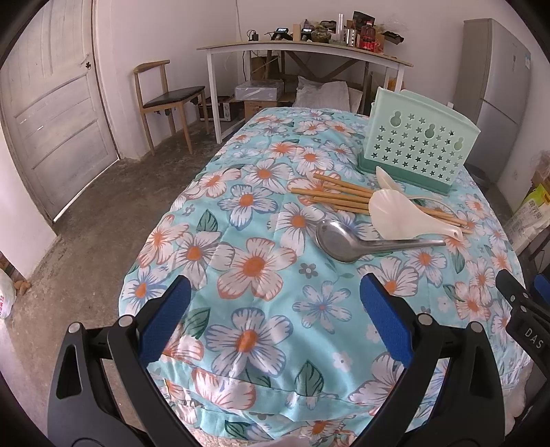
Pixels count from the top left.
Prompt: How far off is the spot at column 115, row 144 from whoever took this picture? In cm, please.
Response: 124.2cm

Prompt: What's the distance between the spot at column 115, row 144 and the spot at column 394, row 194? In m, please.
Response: 1.842m

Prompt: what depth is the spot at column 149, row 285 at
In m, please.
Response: 0.168m

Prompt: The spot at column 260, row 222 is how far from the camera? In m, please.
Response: 0.220m

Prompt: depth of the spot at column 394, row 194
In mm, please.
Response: 223mm

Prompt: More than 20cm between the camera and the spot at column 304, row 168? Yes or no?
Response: Yes

